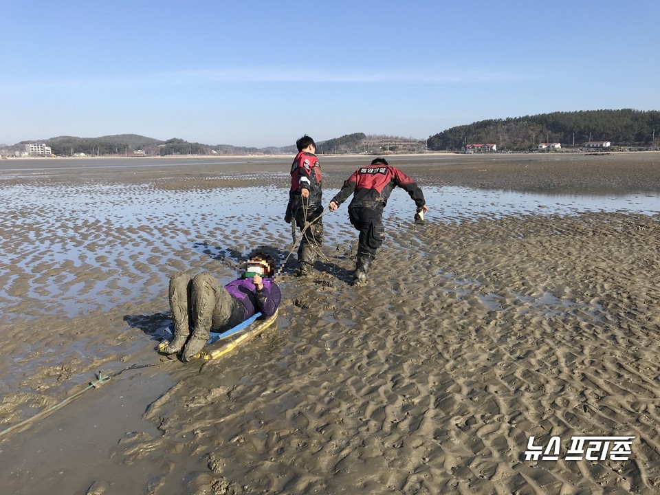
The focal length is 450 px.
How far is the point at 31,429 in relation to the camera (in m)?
3.89

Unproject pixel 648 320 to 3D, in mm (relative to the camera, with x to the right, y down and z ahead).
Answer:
(4208, 958, 5941)

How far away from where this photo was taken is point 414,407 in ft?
13.6

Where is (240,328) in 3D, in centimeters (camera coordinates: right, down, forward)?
(-109, 100, 552)

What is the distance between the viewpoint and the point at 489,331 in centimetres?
580

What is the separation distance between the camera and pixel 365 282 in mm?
7980

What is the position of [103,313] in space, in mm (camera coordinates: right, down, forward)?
(-3343, 969, 6641)

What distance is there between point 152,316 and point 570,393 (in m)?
5.32

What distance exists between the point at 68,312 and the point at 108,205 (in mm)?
13056

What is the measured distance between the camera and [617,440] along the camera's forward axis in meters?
3.61

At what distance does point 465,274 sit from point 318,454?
5617 mm

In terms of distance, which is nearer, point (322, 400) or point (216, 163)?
point (322, 400)

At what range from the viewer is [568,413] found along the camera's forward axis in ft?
13.0

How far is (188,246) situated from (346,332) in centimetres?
644

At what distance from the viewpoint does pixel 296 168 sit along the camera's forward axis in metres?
8.60

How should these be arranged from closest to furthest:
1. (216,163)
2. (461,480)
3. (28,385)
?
(461,480) < (28,385) < (216,163)

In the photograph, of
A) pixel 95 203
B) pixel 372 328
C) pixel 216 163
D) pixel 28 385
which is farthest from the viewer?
pixel 216 163

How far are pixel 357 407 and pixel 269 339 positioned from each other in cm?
187

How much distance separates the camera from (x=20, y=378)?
188 inches

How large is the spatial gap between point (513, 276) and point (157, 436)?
21.6 ft

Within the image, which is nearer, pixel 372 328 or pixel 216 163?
pixel 372 328

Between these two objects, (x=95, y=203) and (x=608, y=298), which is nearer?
(x=608, y=298)

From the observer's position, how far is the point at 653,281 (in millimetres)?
7539
